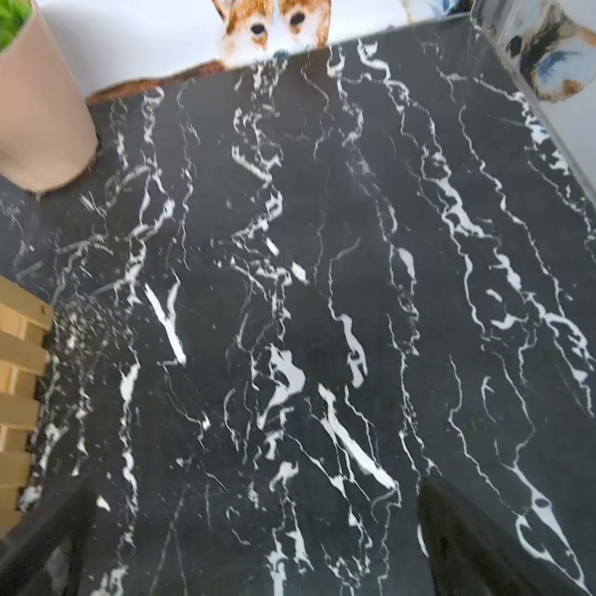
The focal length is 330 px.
Only counting the approach direction, the beige pot at [10, 110] is forward of the fingertip plane by 25.6 centimeters.
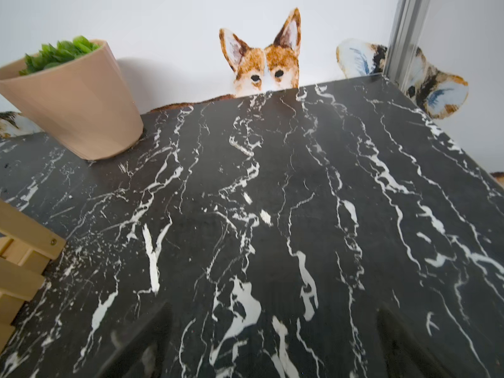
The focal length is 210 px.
Only counting the approach direction, the beige pot at [74, 97] is forward of the fingertip plane by 21.6 centimeters.
